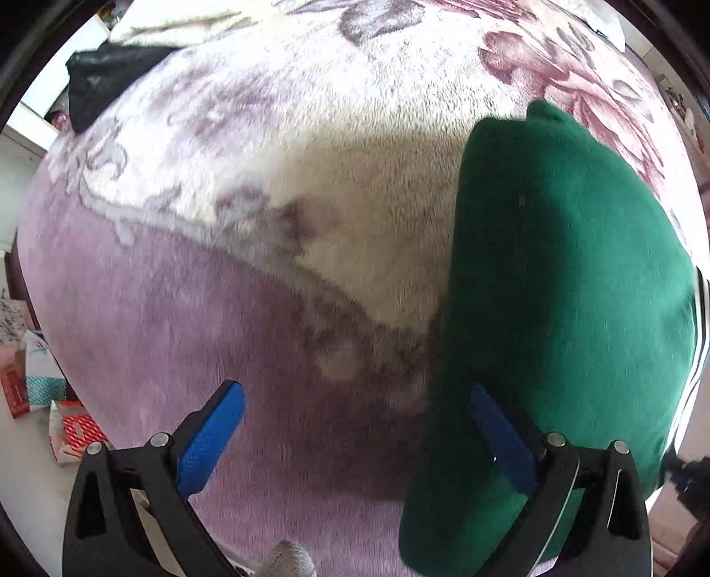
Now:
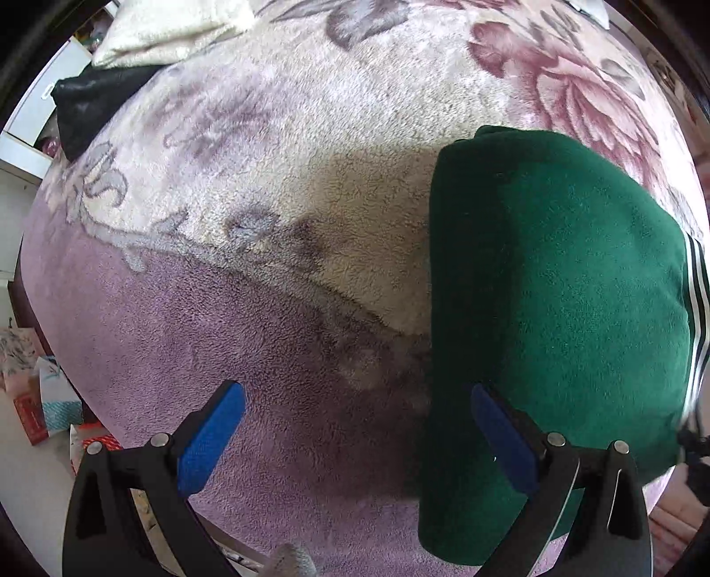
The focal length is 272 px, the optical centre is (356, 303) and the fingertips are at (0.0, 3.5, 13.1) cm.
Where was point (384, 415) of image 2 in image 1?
[360, 411]
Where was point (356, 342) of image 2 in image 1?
[335, 331]
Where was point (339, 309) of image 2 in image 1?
[320, 295]
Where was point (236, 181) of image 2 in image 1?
[232, 161]
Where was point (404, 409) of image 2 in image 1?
[381, 405]
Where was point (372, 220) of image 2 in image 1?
[362, 208]
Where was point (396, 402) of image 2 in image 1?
[374, 398]
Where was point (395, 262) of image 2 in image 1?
[382, 251]
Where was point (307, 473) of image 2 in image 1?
[275, 467]
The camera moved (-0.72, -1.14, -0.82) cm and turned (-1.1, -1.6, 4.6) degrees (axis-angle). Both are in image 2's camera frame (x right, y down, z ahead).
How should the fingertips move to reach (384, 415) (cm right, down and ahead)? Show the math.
Match in image 1: (360, 411)
Lens distortion: too large to triangulate
Depth: about 18.8 cm
Right of the camera: about 2.1 cm
Down from the camera: about 8.3 cm
Offset = (right, down, depth) - fingertips = (2.1, 8.3, 18.8) - (0.0, 3.5, 13.1) = (2.1, 4.8, 5.7) cm
Would the fingertips close on that exact spot? no
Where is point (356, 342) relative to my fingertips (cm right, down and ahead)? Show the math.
Match in image 1: (335, 331)
Lens distortion: small
Corrected for the turn = (335, 331) rotated by (1.1, 1.6, -4.6) degrees = (345, 327)
Disparity in y = 327 - 342 = -15 px
Pixels from centre = 327 - 303 = 24 px
Depth = (focal length * move down - pixels from centre * move ahead) / disparity = (272 * (-1.14) - 24 * (-0.82)) / (-15) = (-310.08 - (-19.68)) / (-15) = -290.4 / (-15) = 19.4 cm
Right of the camera = (x - centre x) * depth / focal length = (356 - 356) * 19.4 / 272 = 0.0 cm
Down from the camera = (y - centre y) * depth / focal length = (342 - 303) * 19.4 / 272 = 2.8 cm
Offset = (right, down, depth) - fingertips = (0.0, 2.8, 19.4) - (0.0, 3.5, 13.1) = (0.0, -0.7, 6.3) cm
Would the fingertips close on that exact spot? no
